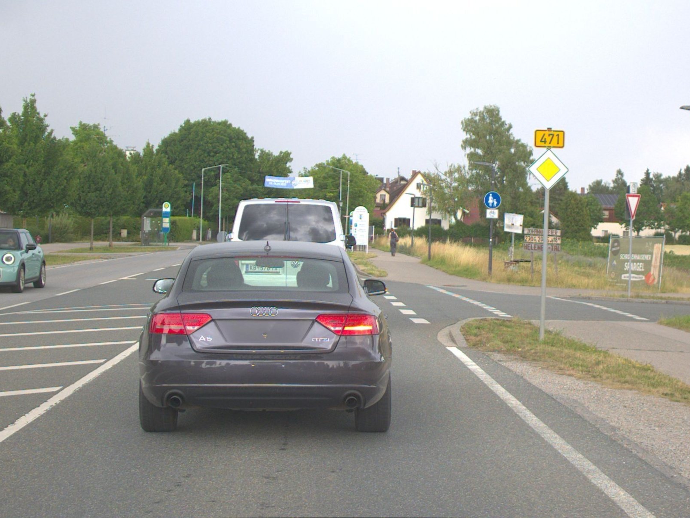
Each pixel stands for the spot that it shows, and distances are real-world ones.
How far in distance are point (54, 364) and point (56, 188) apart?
170 ft

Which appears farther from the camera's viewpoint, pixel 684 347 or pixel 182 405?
pixel 684 347

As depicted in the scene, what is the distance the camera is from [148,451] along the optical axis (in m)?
9.95

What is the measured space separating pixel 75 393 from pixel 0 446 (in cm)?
326

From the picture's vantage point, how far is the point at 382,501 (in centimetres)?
825

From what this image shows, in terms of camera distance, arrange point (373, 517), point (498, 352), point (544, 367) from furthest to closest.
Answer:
point (498, 352)
point (544, 367)
point (373, 517)

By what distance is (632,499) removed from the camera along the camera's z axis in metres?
8.42

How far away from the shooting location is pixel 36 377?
48.5 ft

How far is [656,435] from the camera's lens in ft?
38.3

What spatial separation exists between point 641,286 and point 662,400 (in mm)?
28191

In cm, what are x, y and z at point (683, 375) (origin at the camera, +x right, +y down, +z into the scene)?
(411, 140, 1800)

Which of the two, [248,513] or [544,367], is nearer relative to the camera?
[248,513]

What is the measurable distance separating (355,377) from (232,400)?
0.82 meters

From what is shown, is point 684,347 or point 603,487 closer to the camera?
point 603,487

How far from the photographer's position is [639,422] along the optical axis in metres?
12.3

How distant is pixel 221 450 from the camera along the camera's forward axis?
1008 centimetres

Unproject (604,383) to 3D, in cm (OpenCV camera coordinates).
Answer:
(268, 128, 1530)

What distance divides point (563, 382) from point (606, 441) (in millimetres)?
4709

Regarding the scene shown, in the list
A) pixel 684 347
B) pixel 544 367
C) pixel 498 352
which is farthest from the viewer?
pixel 684 347

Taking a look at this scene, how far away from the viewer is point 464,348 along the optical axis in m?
19.0

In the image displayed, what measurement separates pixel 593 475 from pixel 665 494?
741mm

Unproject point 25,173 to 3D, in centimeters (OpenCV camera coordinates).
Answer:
(-1214, -323, 5603)

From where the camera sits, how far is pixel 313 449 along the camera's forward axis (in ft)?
32.6
